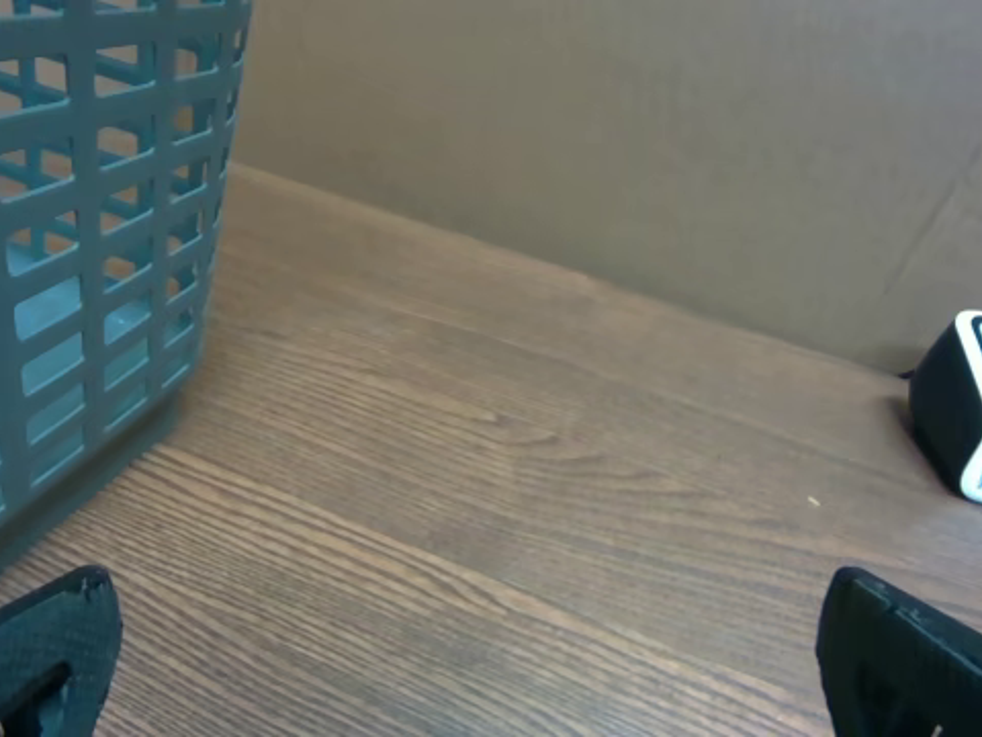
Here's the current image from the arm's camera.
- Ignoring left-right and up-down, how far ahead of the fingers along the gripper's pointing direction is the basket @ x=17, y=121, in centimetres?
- About 11 centimetres.
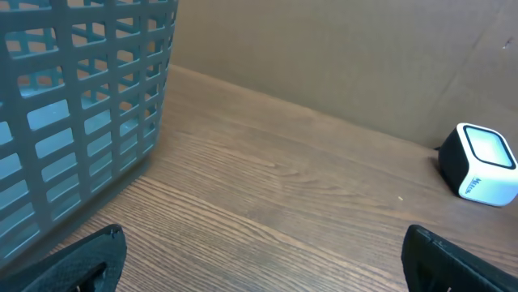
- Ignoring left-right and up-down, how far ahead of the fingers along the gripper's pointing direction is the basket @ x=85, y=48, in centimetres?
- About 11 centimetres.
